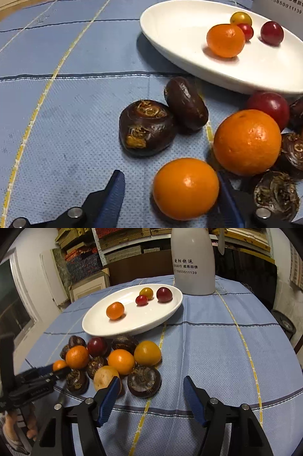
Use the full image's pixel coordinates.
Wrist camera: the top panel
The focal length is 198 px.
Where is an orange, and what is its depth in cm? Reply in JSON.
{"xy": [185, 188], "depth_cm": 9.3}
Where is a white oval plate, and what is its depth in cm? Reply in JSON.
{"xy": [171, 20], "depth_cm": 27.1}
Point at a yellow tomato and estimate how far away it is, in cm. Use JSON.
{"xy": [241, 17], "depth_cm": 26.3}
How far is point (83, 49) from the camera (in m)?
0.227
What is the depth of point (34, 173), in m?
0.121
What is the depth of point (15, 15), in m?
0.344
